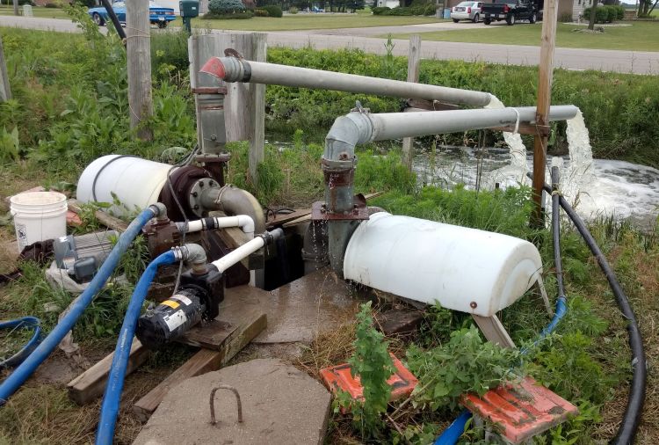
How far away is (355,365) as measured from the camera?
2.48 metres

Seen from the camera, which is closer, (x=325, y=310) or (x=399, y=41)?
(x=325, y=310)

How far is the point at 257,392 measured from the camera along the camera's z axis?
2.62 meters

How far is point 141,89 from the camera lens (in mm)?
6234

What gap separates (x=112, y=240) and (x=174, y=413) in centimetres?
161

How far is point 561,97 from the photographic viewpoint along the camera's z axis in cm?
1031

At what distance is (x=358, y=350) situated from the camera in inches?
96.3

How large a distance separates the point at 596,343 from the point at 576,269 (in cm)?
80

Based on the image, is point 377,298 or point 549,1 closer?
point 377,298

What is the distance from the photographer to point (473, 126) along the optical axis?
413 centimetres

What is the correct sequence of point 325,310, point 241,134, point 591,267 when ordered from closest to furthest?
point 325,310, point 591,267, point 241,134

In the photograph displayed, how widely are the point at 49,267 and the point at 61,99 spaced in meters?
5.28

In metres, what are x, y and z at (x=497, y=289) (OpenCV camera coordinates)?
(0.87, 0.35, 3.12)

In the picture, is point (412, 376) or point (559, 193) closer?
point (412, 376)

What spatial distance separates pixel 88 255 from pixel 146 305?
1.98ft

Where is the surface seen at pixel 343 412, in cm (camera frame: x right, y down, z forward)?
(6, 83, 263)

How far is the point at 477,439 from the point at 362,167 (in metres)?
3.47

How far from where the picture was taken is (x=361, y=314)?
252 centimetres

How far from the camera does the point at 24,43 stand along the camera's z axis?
13617 millimetres

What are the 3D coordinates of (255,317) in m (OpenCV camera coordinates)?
(-0.41, 0.53, 3.36)

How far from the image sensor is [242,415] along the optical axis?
7.97 ft

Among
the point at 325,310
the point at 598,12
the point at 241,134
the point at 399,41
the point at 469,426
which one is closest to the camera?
the point at 469,426

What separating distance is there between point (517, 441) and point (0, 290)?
3.20m
